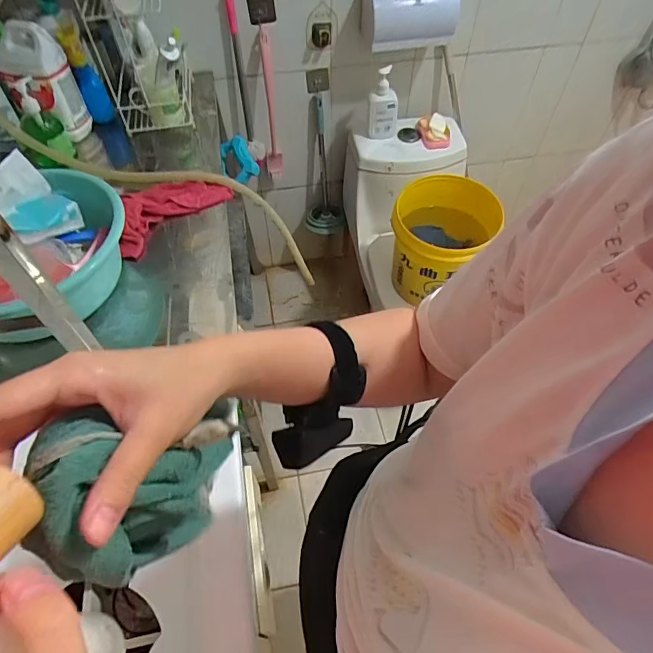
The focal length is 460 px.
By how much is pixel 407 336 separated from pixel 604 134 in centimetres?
174.4

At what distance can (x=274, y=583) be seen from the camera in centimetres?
119.9

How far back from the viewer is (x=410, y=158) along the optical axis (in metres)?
1.365

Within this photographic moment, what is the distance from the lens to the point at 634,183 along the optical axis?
0.227m

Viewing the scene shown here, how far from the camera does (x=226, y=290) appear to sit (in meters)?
0.837

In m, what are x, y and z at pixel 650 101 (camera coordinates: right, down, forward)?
(1.056, -0.732, 1.512)

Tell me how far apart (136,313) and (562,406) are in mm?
756

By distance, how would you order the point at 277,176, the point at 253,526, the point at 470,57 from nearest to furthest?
1. the point at 253,526
2. the point at 470,57
3. the point at 277,176

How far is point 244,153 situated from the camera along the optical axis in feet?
4.015

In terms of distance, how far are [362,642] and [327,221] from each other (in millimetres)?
1518

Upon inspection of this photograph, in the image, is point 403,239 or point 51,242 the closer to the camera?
point 51,242

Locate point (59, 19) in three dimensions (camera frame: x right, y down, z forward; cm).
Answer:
(-57.1, -65.7, 99.3)

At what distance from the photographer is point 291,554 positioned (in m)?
1.195

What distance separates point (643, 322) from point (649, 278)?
20 mm

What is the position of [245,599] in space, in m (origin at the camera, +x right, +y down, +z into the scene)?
(-0.135, 0.455, 0.774)

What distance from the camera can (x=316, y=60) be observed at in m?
1.268

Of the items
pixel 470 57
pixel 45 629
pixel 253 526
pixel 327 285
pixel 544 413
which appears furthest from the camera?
pixel 327 285

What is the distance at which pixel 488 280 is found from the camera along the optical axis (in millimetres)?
315

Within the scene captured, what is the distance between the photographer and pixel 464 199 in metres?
1.216

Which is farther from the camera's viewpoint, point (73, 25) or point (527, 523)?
point (73, 25)

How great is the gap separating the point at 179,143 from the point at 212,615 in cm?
100.8

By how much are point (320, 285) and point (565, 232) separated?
1.736m

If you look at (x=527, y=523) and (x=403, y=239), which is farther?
(x=403, y=239)
